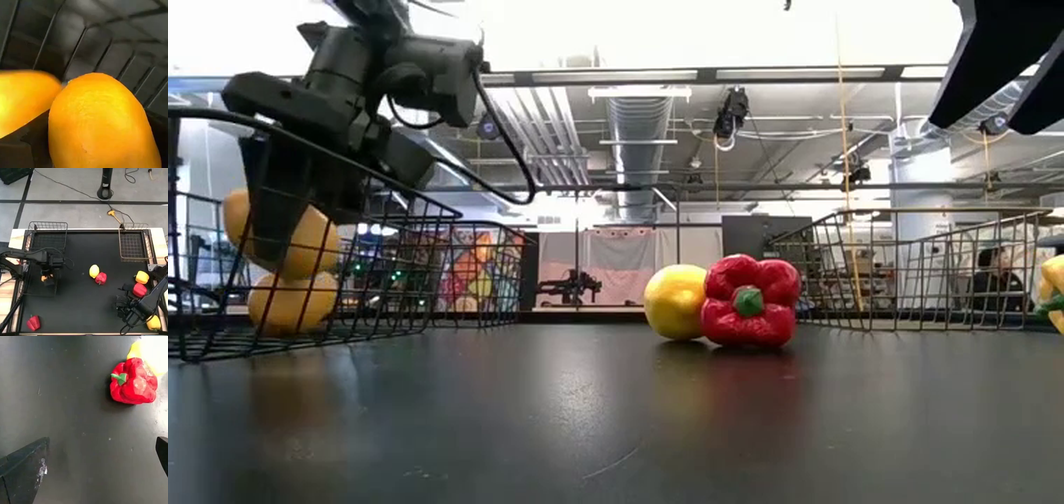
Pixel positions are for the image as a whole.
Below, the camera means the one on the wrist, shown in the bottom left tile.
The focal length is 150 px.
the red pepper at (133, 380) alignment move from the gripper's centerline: right by 4.4 cm, up by 3.1 cm
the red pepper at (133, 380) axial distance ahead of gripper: 12.7 cm
